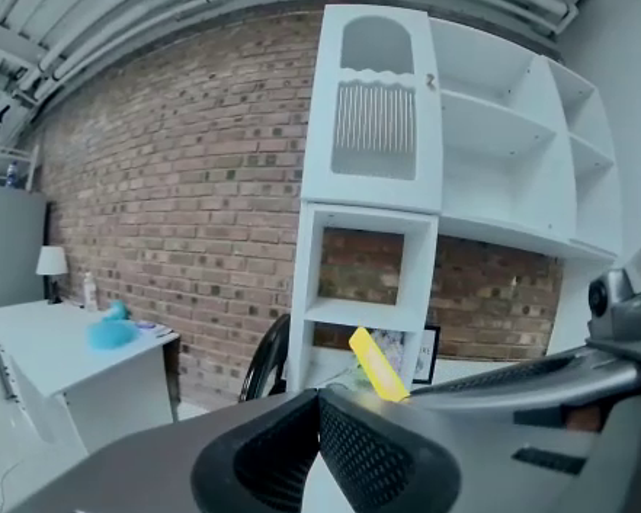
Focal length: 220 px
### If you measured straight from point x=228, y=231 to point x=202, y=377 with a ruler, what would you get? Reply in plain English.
66.6 centimetres

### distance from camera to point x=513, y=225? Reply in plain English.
Looks like 42.2 centimetres.

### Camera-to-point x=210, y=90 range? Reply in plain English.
Depth: 84.4 centimetres.

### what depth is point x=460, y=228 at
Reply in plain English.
I'd say 53.6 centimetres.

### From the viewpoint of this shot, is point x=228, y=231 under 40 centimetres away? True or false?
False.

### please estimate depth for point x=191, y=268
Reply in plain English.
Roughly 84.1 centimetres from the viewpoint.

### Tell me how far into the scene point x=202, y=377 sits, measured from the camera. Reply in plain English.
83.0 centimetres from the camera.

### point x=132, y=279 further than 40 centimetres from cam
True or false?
True.

